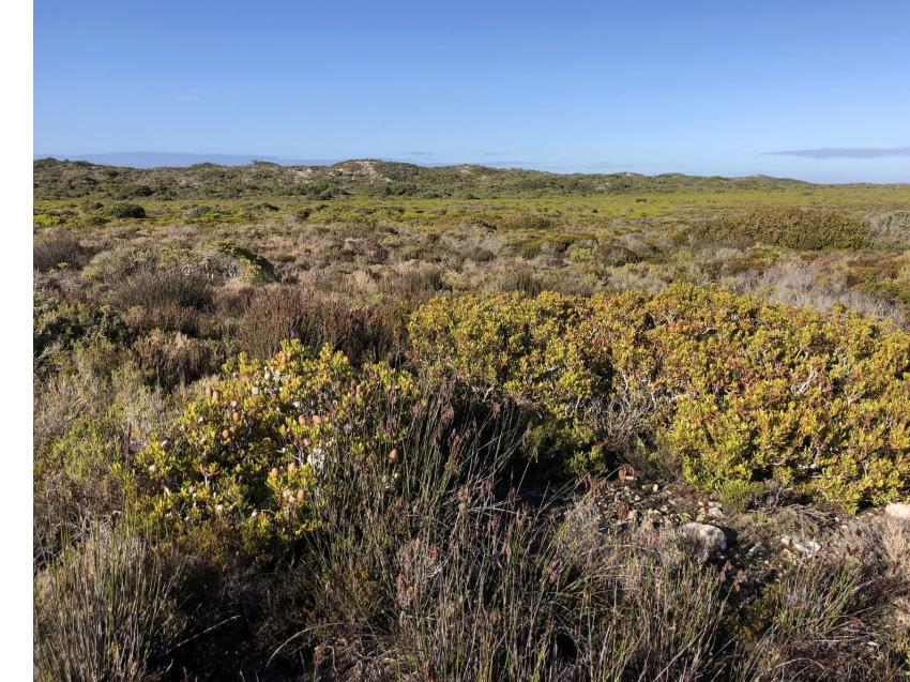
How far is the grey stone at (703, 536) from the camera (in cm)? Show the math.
Opposite edges: (682, 524), (726, 550)
True size ≈ 26.5 cm
Size in the image = √((726 - 682)² + (550 - 524)²) = 51 px
Focal length ≈ 580 px
Distance from the camera = focal length × true size / size in the image = 580 × 26.5 / 51 = 301.4 cm
